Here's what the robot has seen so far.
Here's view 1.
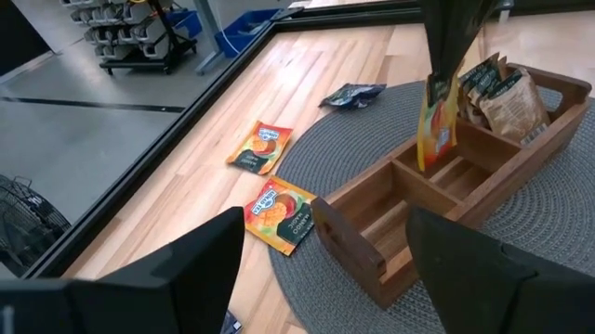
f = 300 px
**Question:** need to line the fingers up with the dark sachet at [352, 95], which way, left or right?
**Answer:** right

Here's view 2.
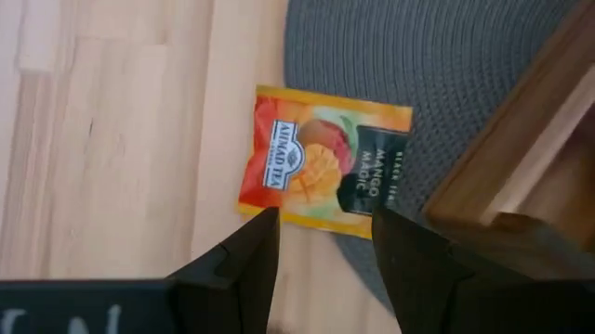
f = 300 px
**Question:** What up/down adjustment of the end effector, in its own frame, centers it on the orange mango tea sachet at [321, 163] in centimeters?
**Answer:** up 0.8

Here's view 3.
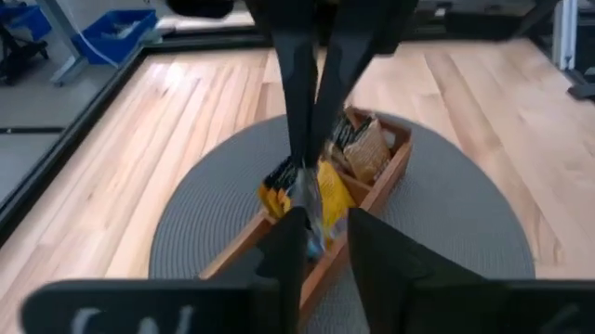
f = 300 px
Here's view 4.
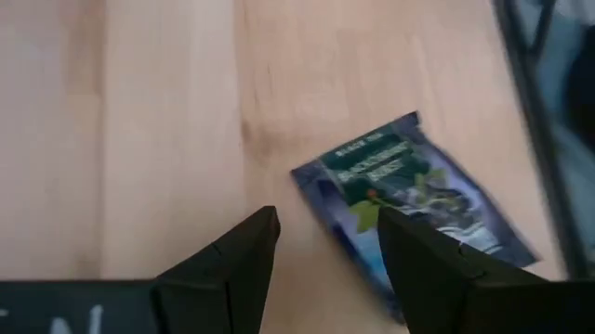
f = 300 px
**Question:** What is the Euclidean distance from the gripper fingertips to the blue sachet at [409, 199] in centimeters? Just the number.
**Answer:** 3.0

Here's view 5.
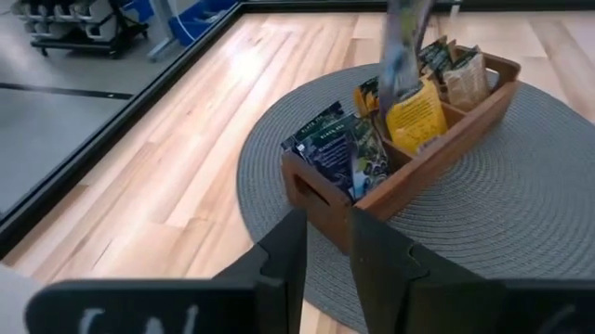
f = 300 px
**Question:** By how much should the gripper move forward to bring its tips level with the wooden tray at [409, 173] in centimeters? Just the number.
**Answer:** 11.8

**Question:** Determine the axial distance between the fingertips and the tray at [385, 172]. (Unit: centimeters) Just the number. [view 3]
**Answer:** 17.6

